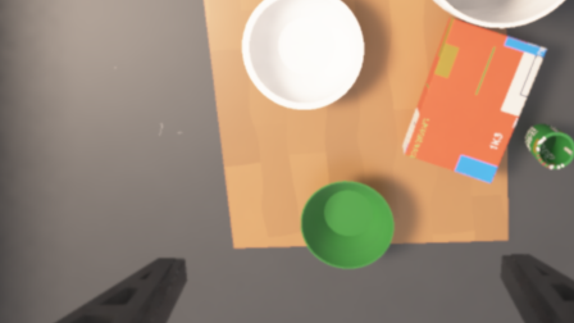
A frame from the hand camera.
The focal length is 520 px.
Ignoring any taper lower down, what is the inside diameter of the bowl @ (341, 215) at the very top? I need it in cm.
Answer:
7.8 cm
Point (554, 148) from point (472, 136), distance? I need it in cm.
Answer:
8.1 cm
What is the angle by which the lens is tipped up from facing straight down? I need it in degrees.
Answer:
20 degrees
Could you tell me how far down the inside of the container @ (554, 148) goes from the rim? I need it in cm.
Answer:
3.4 cm
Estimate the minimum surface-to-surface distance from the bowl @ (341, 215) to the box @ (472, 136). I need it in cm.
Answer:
3.9 cm
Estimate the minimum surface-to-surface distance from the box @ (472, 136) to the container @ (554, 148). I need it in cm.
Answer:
2.1 cm
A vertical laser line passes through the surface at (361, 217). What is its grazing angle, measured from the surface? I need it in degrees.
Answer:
90 degrees
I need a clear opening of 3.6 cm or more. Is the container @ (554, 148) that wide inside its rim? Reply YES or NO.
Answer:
NO
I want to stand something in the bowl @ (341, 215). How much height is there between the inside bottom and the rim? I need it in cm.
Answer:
2.6 cm
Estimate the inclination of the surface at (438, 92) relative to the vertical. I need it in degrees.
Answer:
90 degrees
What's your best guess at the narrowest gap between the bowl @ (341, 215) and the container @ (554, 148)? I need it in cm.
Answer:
12.5 cm
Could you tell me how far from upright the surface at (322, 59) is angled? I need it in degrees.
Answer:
89 degrees
